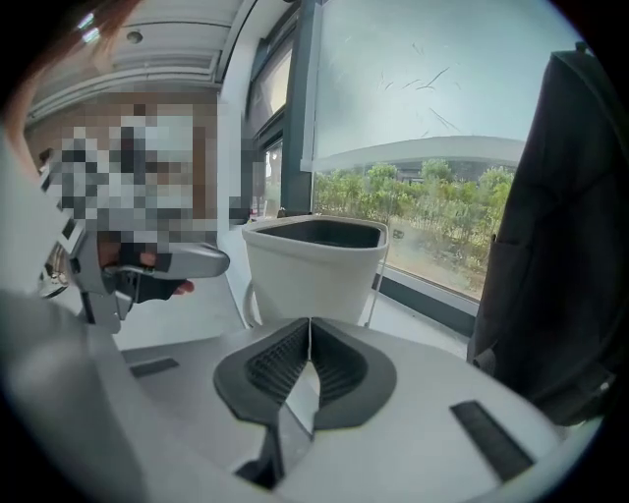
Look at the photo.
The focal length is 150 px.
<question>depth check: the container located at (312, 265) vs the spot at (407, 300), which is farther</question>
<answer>The spot at (407, 300).</answer>
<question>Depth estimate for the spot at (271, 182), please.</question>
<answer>105.7 centimeters.</answer>
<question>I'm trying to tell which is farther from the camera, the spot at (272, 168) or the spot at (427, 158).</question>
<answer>The spot at (272, 168).</answer>
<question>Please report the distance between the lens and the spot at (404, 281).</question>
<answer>32.9 centimeters.</answer>
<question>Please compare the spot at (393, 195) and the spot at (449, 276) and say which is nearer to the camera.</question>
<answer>The spot at (449, 276).</answer>
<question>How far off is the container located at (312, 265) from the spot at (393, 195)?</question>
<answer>38.7 centimeters.</answer>
